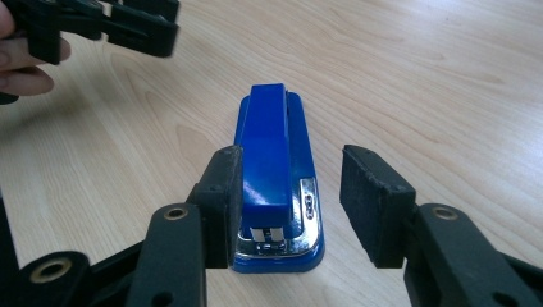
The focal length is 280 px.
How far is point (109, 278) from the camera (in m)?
0.06
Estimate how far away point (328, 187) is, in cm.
18.1
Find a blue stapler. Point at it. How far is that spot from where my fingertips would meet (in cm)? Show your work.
Where the fingertips would meet: at (293, 169), depth ≈ 11.2 cm
Blue stapler: at (279, 247), depth ≈ 14.5 cm
Ahead = object depth - fingertip depth = 14.5 - 11.2 = 3.3 cm
Right of the fingertips ≈ -0.4 cm
Down from the fingertips ≈ 4.3 cm
Straight-line distance = √(ahead² + right² + down²) = √(3.3² + (-0.4)² + 4.3²) = 5.4 cm
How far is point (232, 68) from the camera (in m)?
0.27
